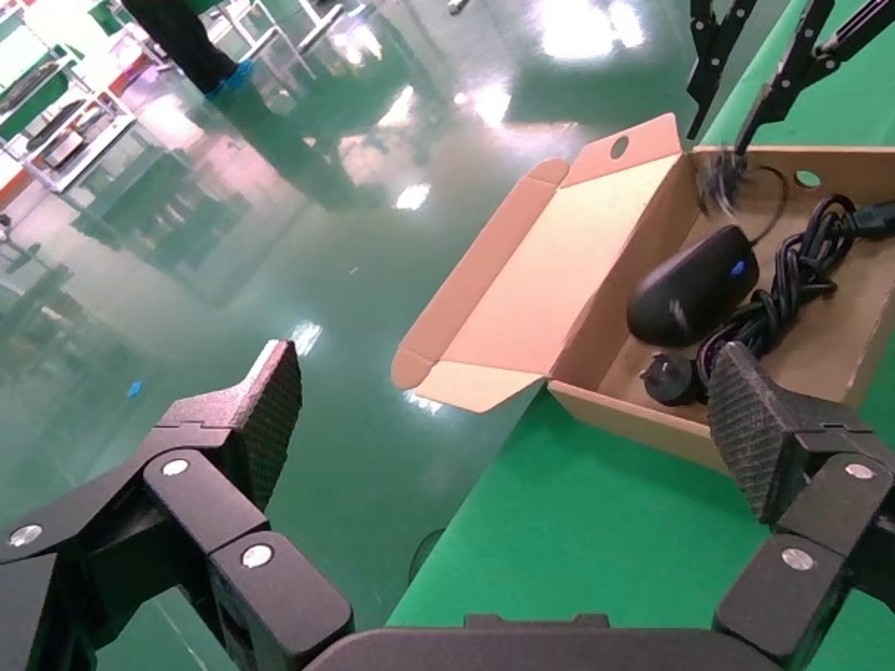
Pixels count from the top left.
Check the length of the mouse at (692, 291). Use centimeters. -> Along its longest axis, the mouse at (692, 291) measures 10.5 centimeters.
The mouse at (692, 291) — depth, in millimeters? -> The camera is separated from the mouse at (692, 291) by 464 millimeters.
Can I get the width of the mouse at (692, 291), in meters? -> The width of the mouse at (692, 291) is 0.058 meters.
